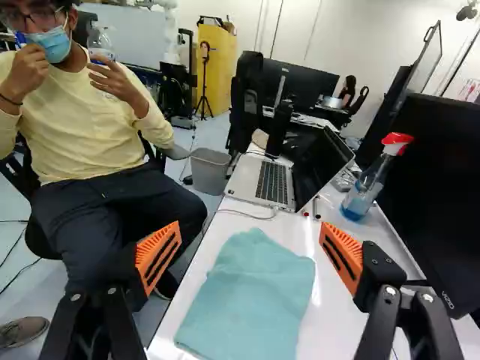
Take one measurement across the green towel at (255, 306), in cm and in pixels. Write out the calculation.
Actual size ~ 16.8 cm
Opposite edges: (205, 280), (299, 329)
Size in the image = sqrt((299 - 205)**2 + (329 - 280)**2) = 106 px
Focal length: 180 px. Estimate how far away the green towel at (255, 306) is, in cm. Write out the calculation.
Depth = focal length * actual size / size in the image = 180 * 16.8 / 106 = 28.5 cm
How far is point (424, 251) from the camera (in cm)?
38.8
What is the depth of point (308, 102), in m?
1.828
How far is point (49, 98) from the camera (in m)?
0.527
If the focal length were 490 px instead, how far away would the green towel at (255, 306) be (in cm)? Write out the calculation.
Depth = focal length * actual size / size in the image = 490 * 16.8 / 106 = 77.7 cm
